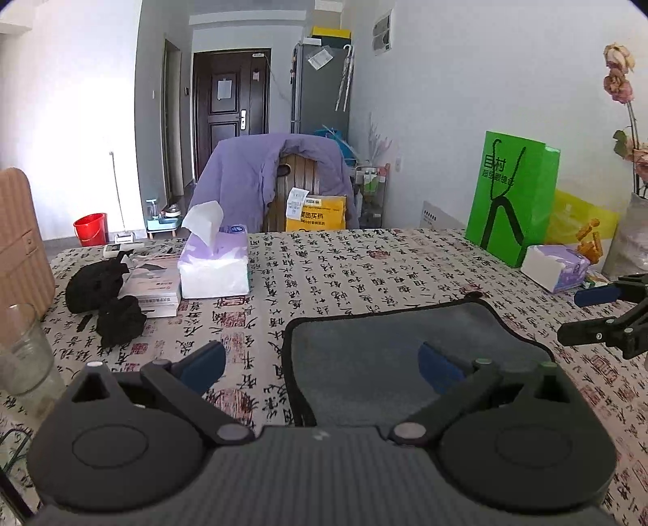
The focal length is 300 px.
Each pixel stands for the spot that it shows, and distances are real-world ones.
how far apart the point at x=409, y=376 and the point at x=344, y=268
259 millimetres
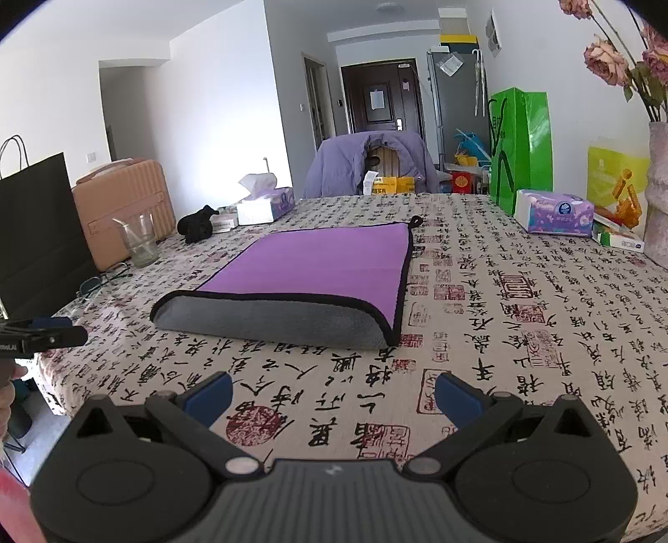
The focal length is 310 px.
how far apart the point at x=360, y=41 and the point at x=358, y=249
5120 millimetres
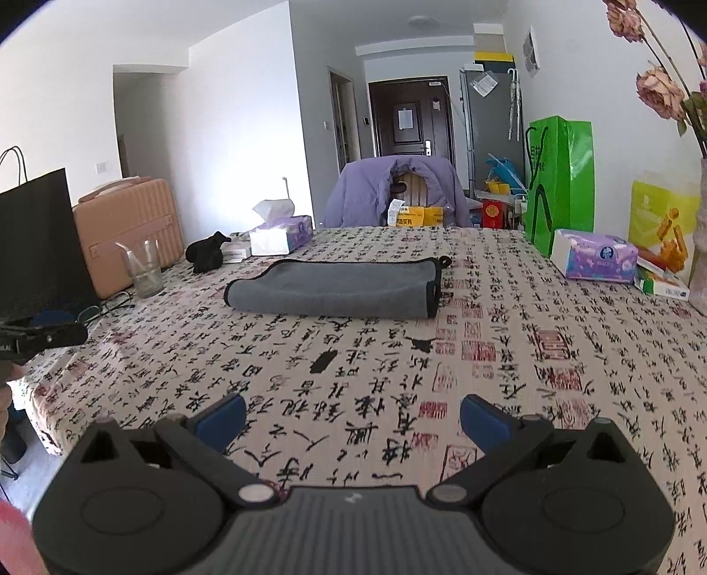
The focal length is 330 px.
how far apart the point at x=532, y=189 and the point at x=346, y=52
4286 millimetres
